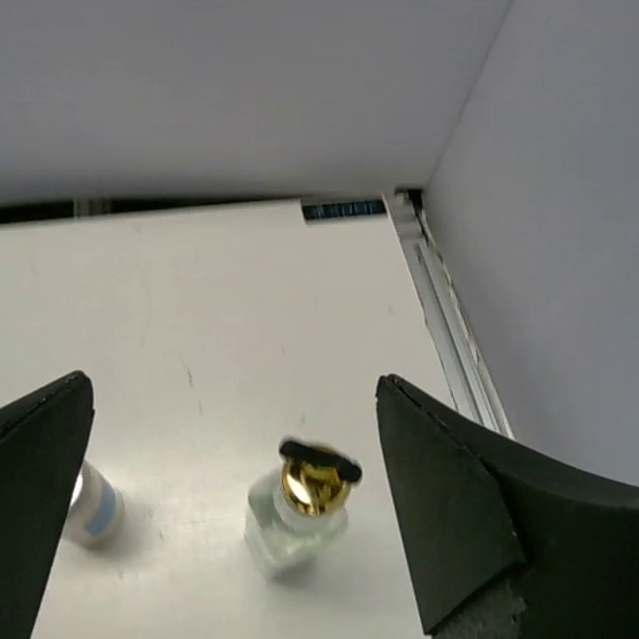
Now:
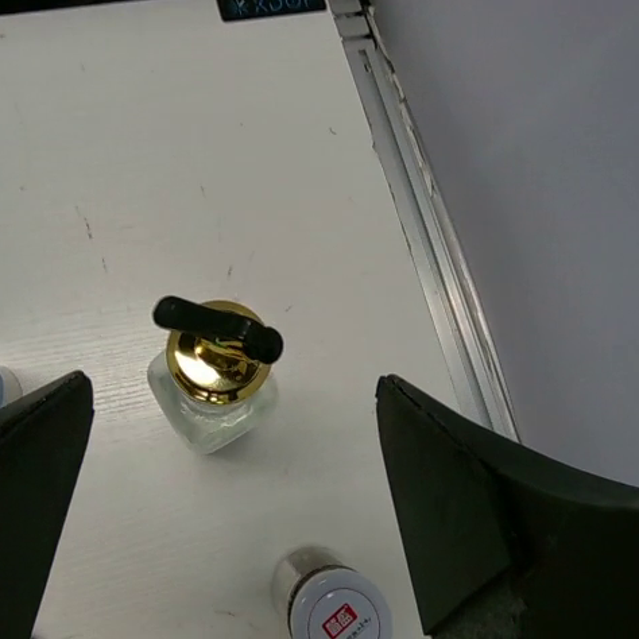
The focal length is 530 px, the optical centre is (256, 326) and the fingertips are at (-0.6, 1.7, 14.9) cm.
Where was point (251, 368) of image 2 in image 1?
[335, 489]
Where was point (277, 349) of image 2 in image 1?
[357, 474]
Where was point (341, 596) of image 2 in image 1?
out of view
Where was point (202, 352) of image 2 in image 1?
[305, 476]
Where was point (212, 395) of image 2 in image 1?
[307, 508]
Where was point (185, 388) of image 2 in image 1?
[291, 501]
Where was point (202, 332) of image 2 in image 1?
[310, 459]
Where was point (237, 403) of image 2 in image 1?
[324, 516]
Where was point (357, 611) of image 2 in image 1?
out of view
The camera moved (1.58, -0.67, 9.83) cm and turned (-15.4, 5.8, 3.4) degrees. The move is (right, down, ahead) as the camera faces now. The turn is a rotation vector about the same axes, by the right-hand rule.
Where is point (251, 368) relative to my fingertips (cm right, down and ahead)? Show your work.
Match in image 1: (335, 489)
Lens distortion: small
With the camera's turn undone = (335, 489) rotated by (15.4, -5.8, -3.4) degrees = (283, 338)
Shift in x = 283 - 251 = 32 px
Pixels from centre = 283 - 256 = 27 px
Depth = (focal length * move right - pixels from centre * move ahead) / shift = (530 * 1.58 - 27 * 9.83) / 32 = (837.4 - 265.41) / 32 = 571.99 / 32 = 17.9 cm
Right of the camera = (x - centre x) * depth / focal length = (251 - 256) * 17.9 / 530 = -0.2 cm
Down from the camera = (y - centre y) * depth / focal length = (368 - 326) * 17.9 / 530 = 1.4 cm
From the fingertips = (right, down, depth) - fingertips = (-0.2, 1.4, 17.9) - (-0.6, 1.7, 14.9) = (0.4, -0.3, 3.0) cm
Is that point where the fingertips would close? no
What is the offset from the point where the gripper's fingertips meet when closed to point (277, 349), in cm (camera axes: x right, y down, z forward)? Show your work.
Match in image 1: (357, 474)
Lens distortion: small
With the camera's turn undone = (357, 474) rotated by (15.4, -5.8, -3.4) degrees = (303, 323)
Shift in x = 303 - 277 = 26 px
Pixels from centre = 303 - 256 = 47 px
Depth = (focal length * move right - pixels from centre * move ahead) / shift = (530 * 1.58 - 47 * 9.83) / 26 = (837.4 - 462.01) / 26 = 375.39 / 26 = 14.4 cm
Right of the camera = (x - centre x) * depth / focal length = (277 - 256) * 14.4 / 530 = 0.6 cm
Down from the camera = (y - centre y) * depth / focal length = (349 - 326) * 14.4 / 530 = 0.6 cm
From the fingertips = (right, down, depth) - fingertips = (0.6, 0.6, 14.4) - (-0.6, 1.7, 14.9) = (1.2, -1.1, -0.5) cm
Is that point where the fingertips would close? maybe
